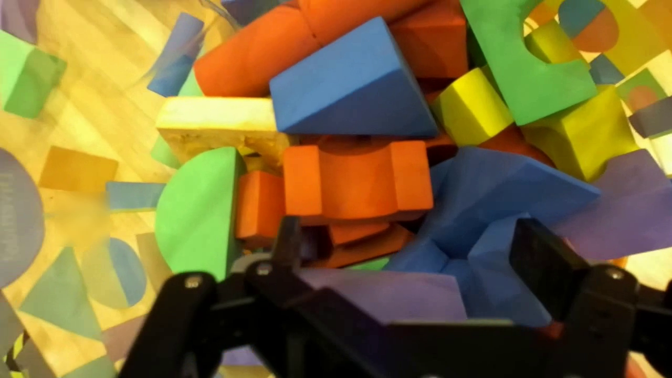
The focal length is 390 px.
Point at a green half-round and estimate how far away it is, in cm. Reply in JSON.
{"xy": [197, 210], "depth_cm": 21.1}
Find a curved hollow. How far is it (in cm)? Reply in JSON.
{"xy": [357, 180], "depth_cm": 20.8}
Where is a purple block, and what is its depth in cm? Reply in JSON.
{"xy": [388, 294], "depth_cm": 15.6}
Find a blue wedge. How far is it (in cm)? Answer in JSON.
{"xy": [351, 84], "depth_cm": 18.7}
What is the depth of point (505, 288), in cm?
16.3
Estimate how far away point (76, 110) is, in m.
0.422
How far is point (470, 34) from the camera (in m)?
0.209
